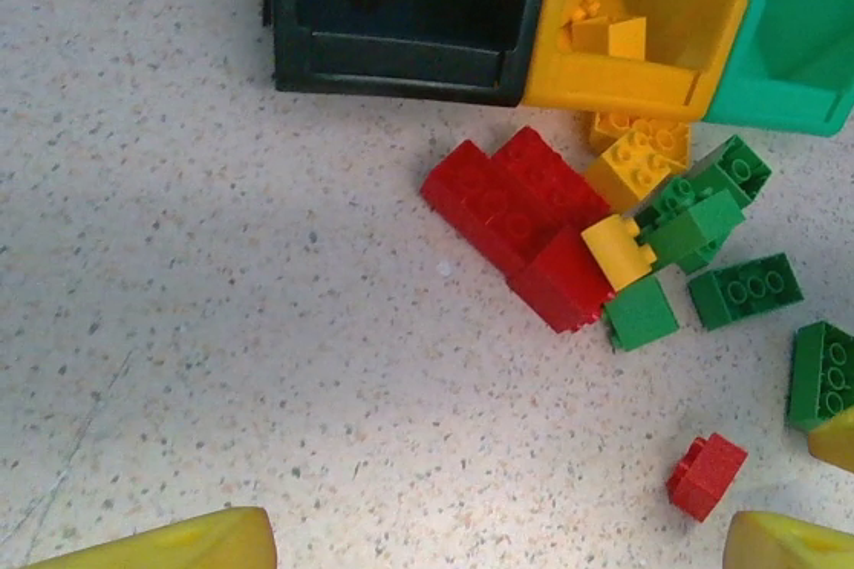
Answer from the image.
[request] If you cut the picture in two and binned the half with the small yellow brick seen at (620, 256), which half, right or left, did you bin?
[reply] right
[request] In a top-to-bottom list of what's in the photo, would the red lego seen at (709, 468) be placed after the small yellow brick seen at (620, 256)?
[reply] yes
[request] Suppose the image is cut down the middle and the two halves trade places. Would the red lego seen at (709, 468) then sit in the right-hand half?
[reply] no
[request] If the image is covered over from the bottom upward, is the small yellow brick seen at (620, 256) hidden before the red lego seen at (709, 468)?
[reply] no
